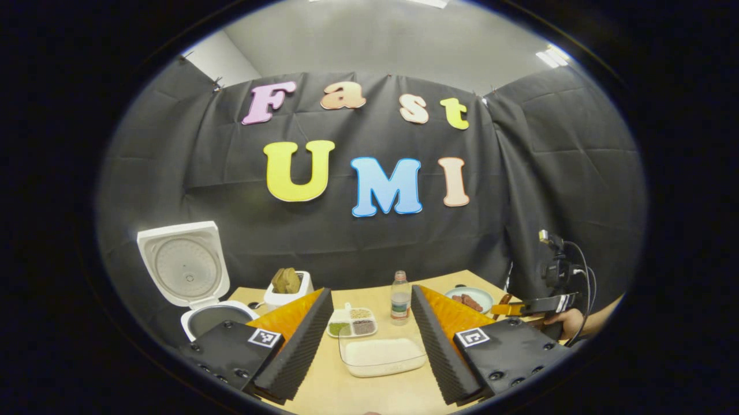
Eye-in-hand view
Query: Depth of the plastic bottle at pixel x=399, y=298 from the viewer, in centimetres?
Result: 49.9 cm
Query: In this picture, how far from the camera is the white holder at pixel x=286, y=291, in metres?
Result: 0.506 m
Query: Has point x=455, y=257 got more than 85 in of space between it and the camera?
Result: No
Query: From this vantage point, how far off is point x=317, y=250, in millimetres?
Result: 854 mm
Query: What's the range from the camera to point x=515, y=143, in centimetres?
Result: 79.2 cm
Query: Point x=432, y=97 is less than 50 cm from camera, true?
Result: No
